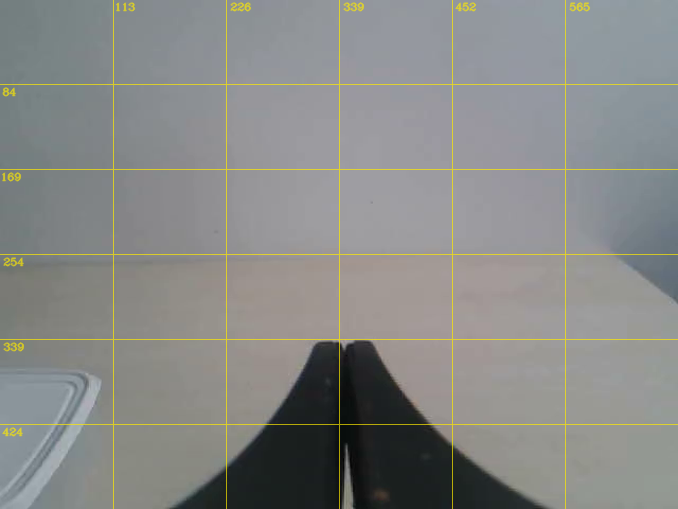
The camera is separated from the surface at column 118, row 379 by 45.5 centimetres.
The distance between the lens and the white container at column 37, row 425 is 39.7 centimetres.
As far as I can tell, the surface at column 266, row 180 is 63.7 centimetres from the camera.
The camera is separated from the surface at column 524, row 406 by 43.0 centimetres.
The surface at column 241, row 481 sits 6.7 centimetres from the camera.
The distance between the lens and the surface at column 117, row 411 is 41.8 centimetres.
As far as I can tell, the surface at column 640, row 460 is 37.9 centimetres from the camera.
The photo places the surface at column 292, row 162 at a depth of 63.1 centimetres.
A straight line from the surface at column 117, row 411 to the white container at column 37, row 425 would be 5.5 centimetres long.
